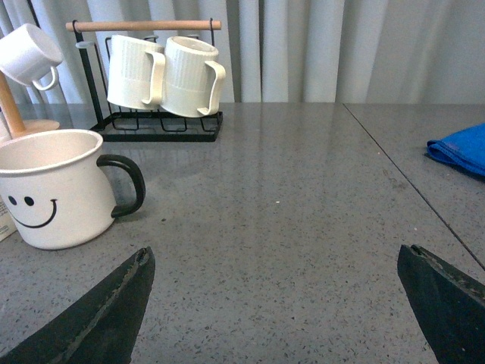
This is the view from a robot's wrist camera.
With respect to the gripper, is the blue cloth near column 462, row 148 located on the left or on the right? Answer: right
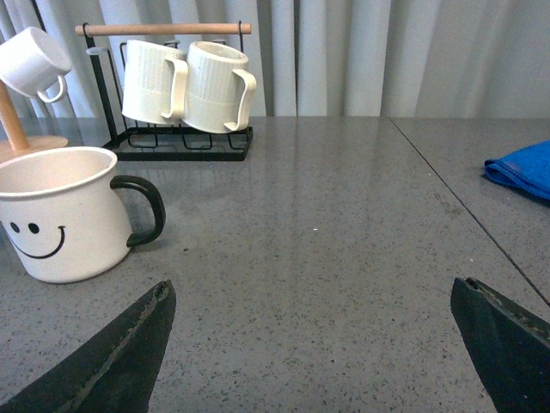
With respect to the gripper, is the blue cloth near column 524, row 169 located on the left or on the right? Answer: right
